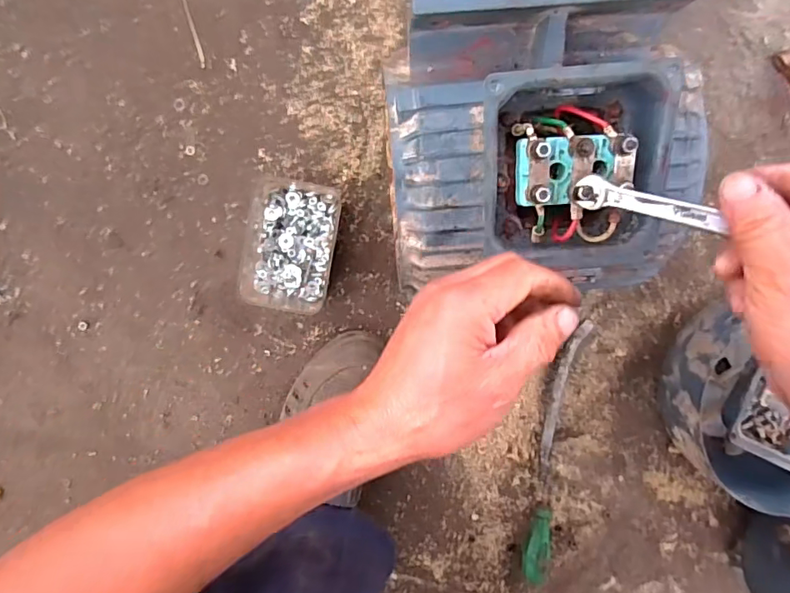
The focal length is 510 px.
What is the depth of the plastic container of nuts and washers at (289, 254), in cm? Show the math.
Edges: (300, 180), (278, 310)
Physical span across the view ≈ 13.6 cm
Span in the image = √((300 − 278)² + (310 − 180)²) = 132 px
Distance from the camera = focal length × physical span / span in the image = 510 × 13.6 / 132 = 52.5 cm
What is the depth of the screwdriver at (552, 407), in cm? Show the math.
Edges: (583, 320), (533, 586)
Physical span across the view ≈ 30.5 cm
Span in the image = √((583 − 533)² + (586 − 320)²) = 271 px
Distance from the camera = focal length × physical span / span in the image = 510 × 30.5 / 271 = 57.4 cm
